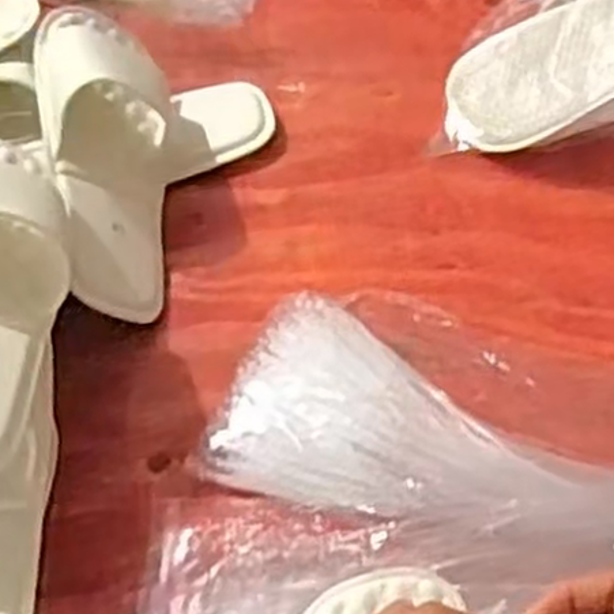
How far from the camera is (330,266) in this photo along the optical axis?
2.283ft

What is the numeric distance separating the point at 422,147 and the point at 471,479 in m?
0.28

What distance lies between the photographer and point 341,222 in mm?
714

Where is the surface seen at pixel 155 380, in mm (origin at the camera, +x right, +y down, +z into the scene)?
(-91, 44, 643)

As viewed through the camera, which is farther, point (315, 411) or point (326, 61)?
point (326, 61)

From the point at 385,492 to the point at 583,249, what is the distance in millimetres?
220

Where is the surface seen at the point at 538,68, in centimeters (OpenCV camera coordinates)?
(16.2, -16.7, 70.4)

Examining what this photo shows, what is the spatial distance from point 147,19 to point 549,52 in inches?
12.87

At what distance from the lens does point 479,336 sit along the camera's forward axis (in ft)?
2.10

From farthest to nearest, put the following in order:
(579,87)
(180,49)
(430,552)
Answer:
(180,49)
(579,87)
(430,552)

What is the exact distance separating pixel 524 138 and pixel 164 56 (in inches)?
11.74

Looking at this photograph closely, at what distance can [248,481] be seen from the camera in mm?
589

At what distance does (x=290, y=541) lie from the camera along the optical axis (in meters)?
0.56

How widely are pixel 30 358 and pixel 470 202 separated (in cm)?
31.6

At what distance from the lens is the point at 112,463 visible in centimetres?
61.0

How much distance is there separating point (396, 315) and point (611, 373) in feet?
0.45

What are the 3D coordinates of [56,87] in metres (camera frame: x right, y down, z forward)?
(-0.164, -0.144, 0.682)

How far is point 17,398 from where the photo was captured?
0.53 meters

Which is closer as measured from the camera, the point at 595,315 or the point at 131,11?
the point at 595,315

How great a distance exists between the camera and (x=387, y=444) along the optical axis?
58.8 cm

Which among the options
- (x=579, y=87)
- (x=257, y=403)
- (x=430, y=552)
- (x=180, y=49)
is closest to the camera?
(x=430, y=552)

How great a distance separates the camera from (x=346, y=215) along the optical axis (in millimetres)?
717

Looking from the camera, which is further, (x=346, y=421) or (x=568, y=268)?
(x=568, y=268)
